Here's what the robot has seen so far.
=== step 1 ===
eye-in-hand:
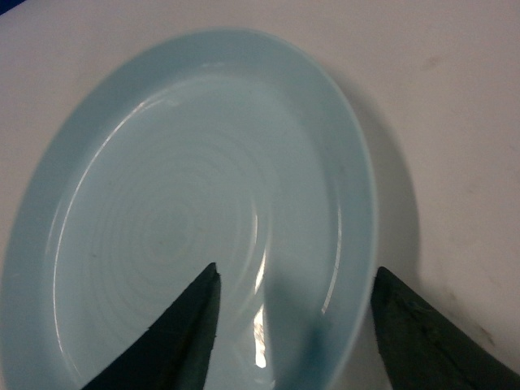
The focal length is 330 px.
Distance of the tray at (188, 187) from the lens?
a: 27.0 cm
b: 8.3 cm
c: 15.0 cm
c
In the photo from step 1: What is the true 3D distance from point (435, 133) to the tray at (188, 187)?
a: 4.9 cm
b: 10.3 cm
b
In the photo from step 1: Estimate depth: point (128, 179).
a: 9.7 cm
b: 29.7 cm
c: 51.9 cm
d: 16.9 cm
d
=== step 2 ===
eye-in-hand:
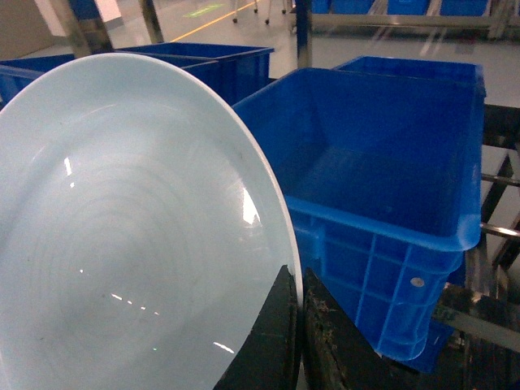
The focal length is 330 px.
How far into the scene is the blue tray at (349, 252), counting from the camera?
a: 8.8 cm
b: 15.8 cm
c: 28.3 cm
c
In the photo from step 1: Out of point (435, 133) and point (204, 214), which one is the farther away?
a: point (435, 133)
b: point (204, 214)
b
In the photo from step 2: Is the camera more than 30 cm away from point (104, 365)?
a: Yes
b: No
b
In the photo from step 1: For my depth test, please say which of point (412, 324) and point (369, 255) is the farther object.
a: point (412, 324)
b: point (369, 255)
b
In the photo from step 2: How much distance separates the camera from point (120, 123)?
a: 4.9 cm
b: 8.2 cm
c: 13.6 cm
c
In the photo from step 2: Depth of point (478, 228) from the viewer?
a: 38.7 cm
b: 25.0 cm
b
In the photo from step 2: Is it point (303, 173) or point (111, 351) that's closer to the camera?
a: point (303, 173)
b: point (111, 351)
b
